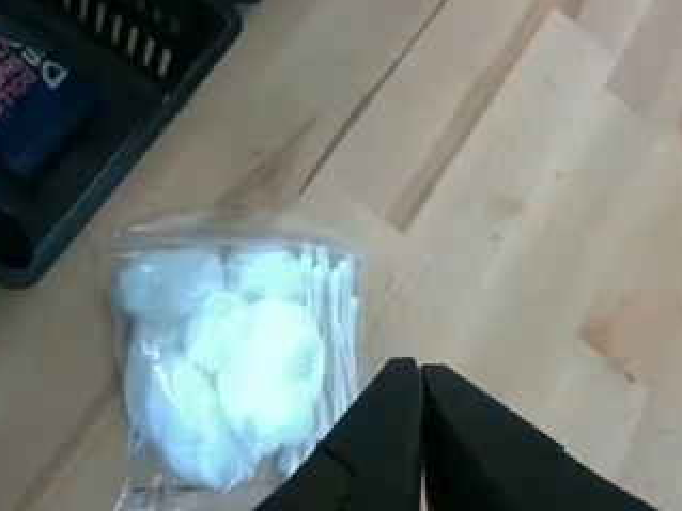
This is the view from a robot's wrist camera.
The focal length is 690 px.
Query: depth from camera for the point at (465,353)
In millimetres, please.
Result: 278mm
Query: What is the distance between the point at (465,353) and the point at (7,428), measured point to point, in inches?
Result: 6.6in
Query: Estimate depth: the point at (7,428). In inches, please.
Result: 8.7in
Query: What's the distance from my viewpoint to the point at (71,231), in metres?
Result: 0.193m
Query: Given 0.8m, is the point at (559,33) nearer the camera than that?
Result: yes
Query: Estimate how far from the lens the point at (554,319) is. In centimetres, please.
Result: 29.6cm
